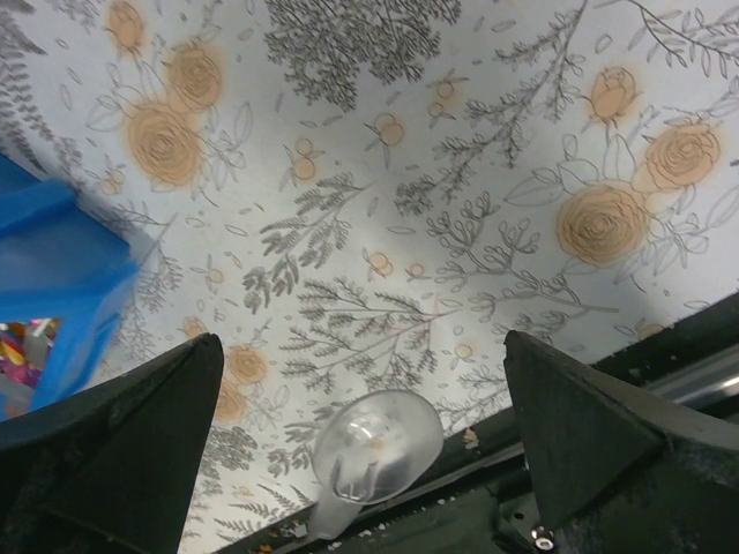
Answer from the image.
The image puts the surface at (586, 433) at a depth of 0.094 metres.
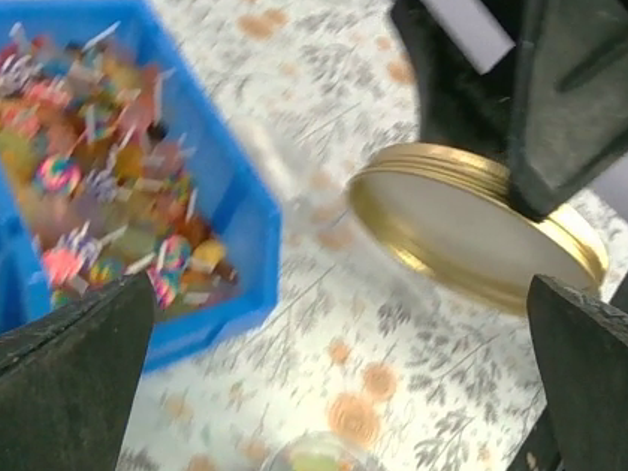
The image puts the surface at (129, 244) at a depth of 0.417 metres.
